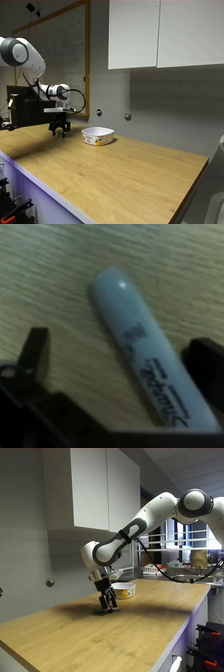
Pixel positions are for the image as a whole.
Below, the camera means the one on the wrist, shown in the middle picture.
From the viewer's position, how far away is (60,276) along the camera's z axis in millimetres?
162

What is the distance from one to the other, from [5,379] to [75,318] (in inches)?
2.19

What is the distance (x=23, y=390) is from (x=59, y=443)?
0.087ft

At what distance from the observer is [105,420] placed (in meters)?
0.17

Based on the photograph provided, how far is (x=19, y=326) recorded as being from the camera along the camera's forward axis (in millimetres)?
161

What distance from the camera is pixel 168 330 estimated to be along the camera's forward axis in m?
0.17

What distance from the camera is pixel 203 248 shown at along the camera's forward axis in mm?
167

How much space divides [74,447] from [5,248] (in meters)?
0.11

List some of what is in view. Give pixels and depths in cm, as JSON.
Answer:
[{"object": "marker", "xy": [155, 352], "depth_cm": 15.2}]

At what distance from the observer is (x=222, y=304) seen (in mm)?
170

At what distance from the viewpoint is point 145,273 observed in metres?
0.17

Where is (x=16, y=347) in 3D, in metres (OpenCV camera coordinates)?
(-0.043, 0.006, 0.162)

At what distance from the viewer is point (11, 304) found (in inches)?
6.31

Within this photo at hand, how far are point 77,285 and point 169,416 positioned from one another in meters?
0.07

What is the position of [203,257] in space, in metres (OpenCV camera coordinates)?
(0.038, -0.034, 0.168)
